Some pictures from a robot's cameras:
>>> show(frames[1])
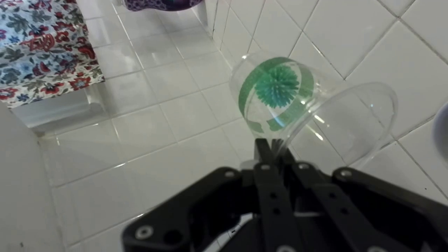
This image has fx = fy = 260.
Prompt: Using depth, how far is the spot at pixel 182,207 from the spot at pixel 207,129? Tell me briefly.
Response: roughly 20.5 inches

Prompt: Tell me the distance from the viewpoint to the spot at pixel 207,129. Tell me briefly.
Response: Depth: 24.3 inches.

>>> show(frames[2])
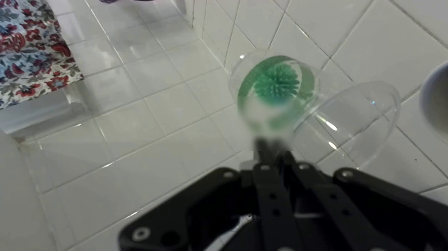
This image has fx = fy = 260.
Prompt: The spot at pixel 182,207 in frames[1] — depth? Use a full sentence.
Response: The camera is 3.8 inches from the spot at pixel 182,207 in frames[1].

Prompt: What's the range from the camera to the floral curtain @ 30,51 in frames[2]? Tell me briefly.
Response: Somewhere near 22.3 inches.

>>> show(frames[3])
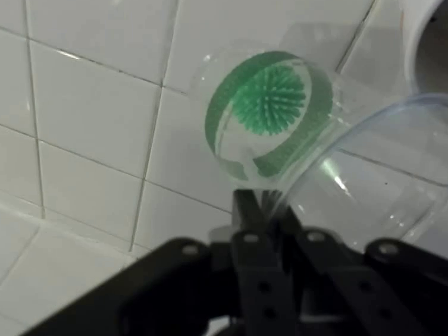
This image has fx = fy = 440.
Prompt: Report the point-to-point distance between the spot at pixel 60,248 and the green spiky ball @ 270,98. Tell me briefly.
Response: Straight line: 16.1 inches.

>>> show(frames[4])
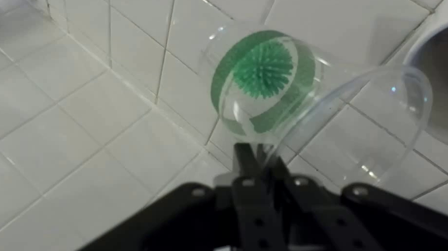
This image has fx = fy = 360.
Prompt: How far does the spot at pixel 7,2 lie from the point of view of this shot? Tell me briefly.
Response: Around 26.2 inches.

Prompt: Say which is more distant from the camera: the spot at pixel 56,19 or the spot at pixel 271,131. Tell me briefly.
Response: The spot at pixel 56,19 lies farther out.

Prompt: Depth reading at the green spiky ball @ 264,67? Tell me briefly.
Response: Roughly 7.0 inches.

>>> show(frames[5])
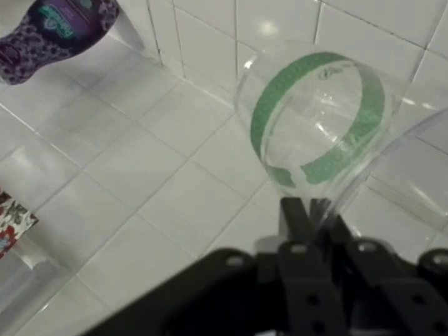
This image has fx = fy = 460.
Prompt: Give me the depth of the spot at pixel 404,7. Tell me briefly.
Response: Close to 16.3 inches.

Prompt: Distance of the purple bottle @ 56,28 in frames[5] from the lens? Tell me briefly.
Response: Estimated at 27.5 inches.

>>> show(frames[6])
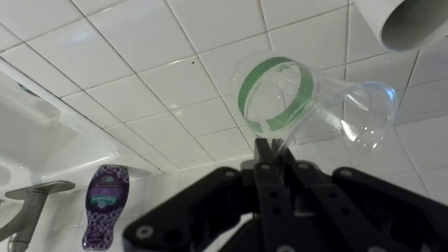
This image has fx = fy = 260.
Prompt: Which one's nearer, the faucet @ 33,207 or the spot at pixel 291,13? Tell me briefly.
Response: The spot at pixel 291,13, I think.

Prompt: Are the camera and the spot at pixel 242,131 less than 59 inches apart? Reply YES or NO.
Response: YES

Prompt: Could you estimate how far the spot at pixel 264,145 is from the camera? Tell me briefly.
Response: I'd say 6.2 inches.

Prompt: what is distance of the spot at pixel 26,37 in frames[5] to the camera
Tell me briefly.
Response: Estimated at 26.9 inches.

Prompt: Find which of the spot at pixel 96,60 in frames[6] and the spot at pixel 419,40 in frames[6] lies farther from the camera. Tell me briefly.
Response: The spot at pixel 96,60 in frames[6] lies farther out.

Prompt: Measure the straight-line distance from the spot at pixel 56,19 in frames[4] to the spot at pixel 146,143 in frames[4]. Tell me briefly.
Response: 12.4 inches

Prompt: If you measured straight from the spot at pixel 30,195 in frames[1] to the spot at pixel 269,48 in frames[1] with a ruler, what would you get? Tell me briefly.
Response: The distance is about 19.9 inches.

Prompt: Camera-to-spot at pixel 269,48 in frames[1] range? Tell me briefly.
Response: Approximately 21.6 inches.

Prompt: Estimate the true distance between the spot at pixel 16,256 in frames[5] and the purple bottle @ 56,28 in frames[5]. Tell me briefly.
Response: That's roughly 13.6 inches.

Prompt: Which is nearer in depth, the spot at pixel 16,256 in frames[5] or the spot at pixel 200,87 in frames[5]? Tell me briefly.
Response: The spot at pixel 16,256 in frames[5] is closest.

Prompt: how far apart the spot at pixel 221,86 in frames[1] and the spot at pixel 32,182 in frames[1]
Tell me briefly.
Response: The distance is about 18.0 inches.

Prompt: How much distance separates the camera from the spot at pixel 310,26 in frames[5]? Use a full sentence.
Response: The camera is 20.0 inches from the spot at pixel 310,26 in frames[5].

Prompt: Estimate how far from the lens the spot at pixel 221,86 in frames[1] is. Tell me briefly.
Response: 27.3 inches from the camera.

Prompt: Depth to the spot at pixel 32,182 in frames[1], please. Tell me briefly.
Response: I'd estimate 17.0 inches.

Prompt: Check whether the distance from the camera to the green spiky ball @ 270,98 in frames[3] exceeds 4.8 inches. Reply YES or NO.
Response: YES

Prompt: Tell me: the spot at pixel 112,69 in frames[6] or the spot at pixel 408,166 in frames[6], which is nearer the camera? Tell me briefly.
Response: The spot at pixel 112,69 in frames[6] is closer.

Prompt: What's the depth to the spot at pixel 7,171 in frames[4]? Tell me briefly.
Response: Looks like 19.3 inches.

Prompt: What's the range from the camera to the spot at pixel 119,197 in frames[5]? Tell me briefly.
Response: Its depth is about 26.0 inches.

